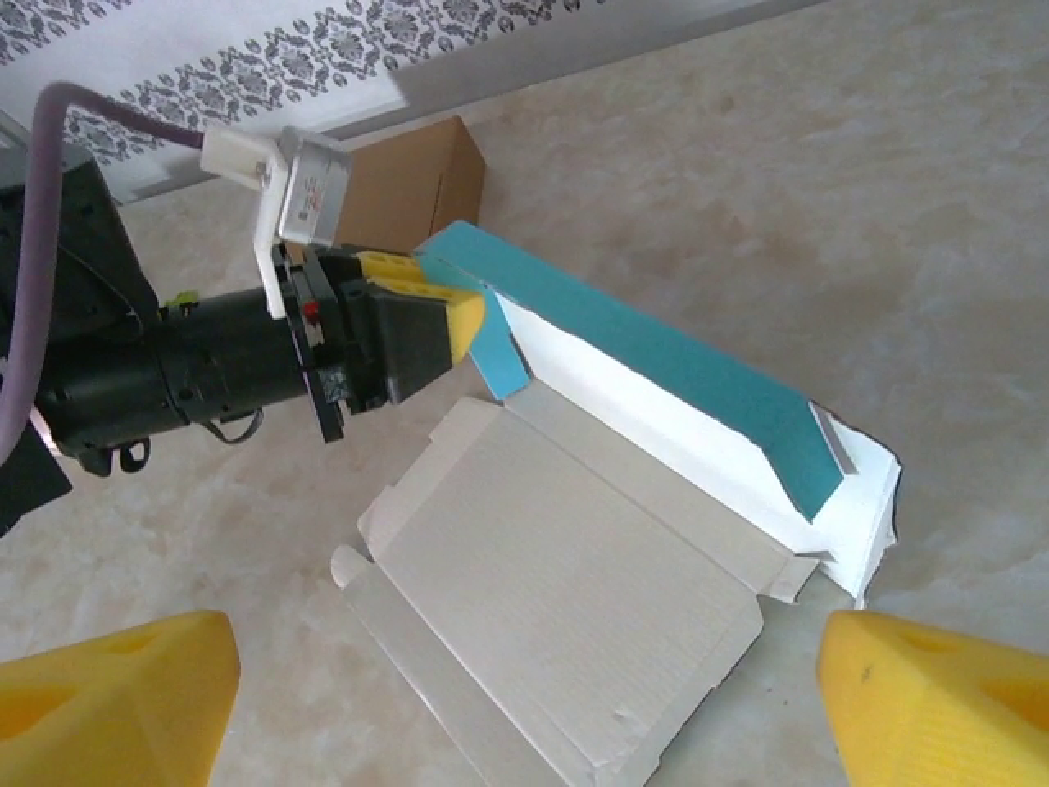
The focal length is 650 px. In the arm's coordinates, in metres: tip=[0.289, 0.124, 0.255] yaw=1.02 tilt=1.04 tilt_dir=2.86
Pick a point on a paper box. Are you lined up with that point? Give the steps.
Paper box: at (581, 541)
Where the gripper would land if lowered straight down: (752, 731)
Gap right in the image ~ -0.075 m
Gap up in the image ~ 0.097 m
Image right, in the arm's axes = (cos(yaw), sin(yaw)) = (cos(1.02), sin(1.02)) = (0.523, 0.852)
Image up, in the arm's axes = (-sin(yaw), cos(yaw)) = (-0.852, 0.523)
Move = gap right * image right + gap up * image up = -0.075 * (0.523, 0.852) + 0.097 * (-0.852, 0.523) = (-0.122, -0.013) m
New position = tip + move = (0.289, 0.124) + (-0.122, -0.013) = (0.167, 0.111) m
Length of the move = sqrt((-0.122)**2 + (-0.013)**2) = 0.123 m
Lined up (within 0.02 m)? 0.123 >= 0.02, so no
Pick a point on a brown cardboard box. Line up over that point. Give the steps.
Brown cardboard box: at (417, 181)
Where the gripper would land if lowered straight down: (752, 731)
Gap right in the image ~ -0.167 m
Gap up in the image ~ 0.370 m
Image right, in the arm's axes = (cos(yaw), sin(yaw)) = (cos(1.02), sin(1.02)) = (0.523, 0.852)
Image up, in the arm's axes = (-sin(yaw), cos(yaw)) = (-0.852, 0.523)
Move = gap right * image right + gap up * image up = -0.167 * (0.523, 0.852) + 0.370 * (-0.852, 0.523) = (-0.403, 0.051) m
New position = tip + move = (0.289, 0.124) + (-0.403, 0.051) = (-0.114, 0.175) m
Length of the move = sqrt((-0.403)**2 + 0.051**2) = 0.406 m
Lined up to begin with (within 0.02 m)? 0.406 >= 0.02, so no
